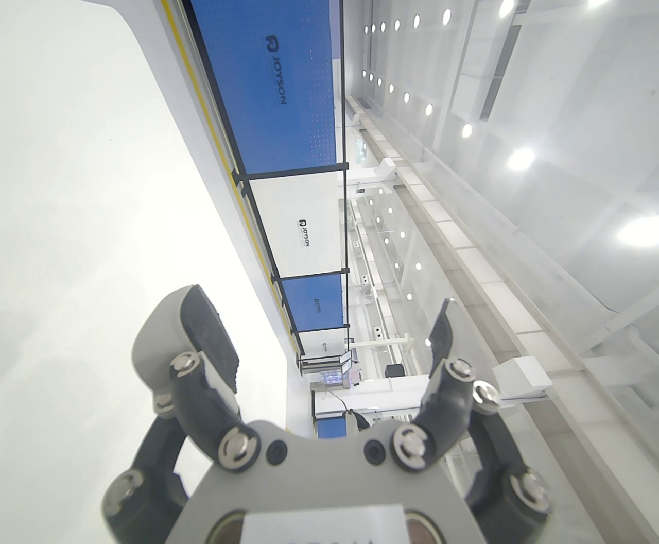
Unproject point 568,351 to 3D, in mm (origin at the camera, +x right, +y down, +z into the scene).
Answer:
(3335, 868, 3123)

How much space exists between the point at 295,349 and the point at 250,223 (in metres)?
2.413

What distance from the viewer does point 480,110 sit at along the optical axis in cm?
396.9

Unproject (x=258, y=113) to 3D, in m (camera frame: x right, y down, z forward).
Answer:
(-0.524, -1.355, 1.804)

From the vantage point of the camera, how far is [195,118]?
5.176 ft

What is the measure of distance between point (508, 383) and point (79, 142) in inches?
168.97

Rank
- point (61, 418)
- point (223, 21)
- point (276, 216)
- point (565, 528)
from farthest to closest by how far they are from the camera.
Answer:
point (565, 528) > point (276, 216) > point (223, 21) > point (61, 418)

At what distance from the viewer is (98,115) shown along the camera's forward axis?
22.5 cm

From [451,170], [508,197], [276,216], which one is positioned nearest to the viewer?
[276,216]

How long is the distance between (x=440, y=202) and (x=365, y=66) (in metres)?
5.136

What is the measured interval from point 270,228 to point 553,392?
4.048 m

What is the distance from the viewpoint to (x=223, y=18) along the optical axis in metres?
1.440

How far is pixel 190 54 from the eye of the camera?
1.510m

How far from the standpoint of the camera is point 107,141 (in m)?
0.234

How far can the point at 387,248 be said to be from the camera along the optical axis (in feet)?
22.872

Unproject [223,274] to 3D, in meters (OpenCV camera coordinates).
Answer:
(-0.210, -0.025, 0.476)

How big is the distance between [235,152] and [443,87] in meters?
4.925

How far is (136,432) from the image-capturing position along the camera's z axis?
238mm

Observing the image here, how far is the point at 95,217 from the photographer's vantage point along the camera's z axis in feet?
0.703

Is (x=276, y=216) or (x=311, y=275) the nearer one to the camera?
(x=276, y=216)

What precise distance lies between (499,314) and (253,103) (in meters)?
4.180

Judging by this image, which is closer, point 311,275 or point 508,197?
point 311,275

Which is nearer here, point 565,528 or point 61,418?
point 61,418
